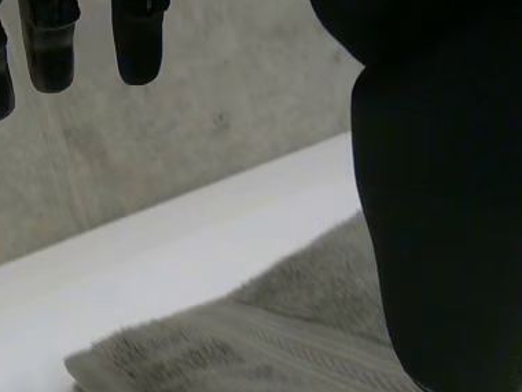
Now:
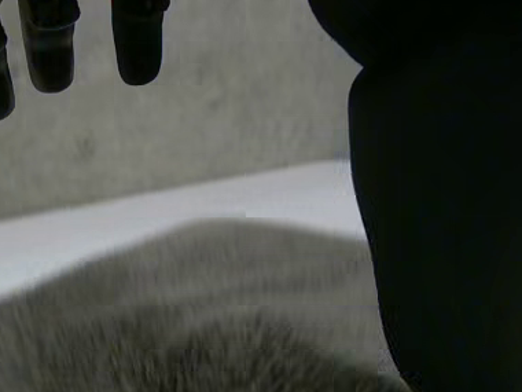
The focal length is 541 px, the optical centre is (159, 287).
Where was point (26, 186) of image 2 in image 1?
[172, 169]
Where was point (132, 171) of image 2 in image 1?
[266, 137]
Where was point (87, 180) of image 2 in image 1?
[226, 154]
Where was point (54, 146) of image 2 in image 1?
[192, 126]
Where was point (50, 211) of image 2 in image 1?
[195, 189]
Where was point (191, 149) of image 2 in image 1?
[320, 104]
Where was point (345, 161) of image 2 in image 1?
hidden
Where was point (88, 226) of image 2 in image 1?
[241, 197]
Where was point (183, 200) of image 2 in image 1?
[324, 157]
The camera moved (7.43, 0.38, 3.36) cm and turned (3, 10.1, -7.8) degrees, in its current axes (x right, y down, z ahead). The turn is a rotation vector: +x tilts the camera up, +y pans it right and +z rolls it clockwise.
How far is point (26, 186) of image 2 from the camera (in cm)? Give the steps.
In image 1: (172, 169)
Lens distortion: small
Corrected for the turn = (172, 169) rotated by (-3, -10.1, 7.8) degrees = (91, 194)
Disparity in x = 91 - 26 = 65 px
Pixels from centre = 91 - 159 = -68 px
Depth = (focal length · move right - pixels from centre · move ahead) / disparity = (541 · 7.43 - (-68) · 3.36) / 65 = (4019.63 - (-228.48)) / 65 = 4248.11 / 65 = 65.4 cm
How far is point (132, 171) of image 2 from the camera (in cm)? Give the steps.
In image 1: (266, 137)
Lens distortion: small
Corrected for the turn = (266, 137) rotated by (-3, -10.1, 7.8) degrees = (186, 179)
Disparity in x = 186 - 132 = 54 px
Pixels from centre = 186 - 159 = 27 px
Depth = (focal length · move right - pixels from centre · move ahead) / disparity = (541 · 7.43 - 27 · 3.36) / 54 = (4019.63 - 90.72) / 54 = 3928.91 / 54 = 72.8 cm
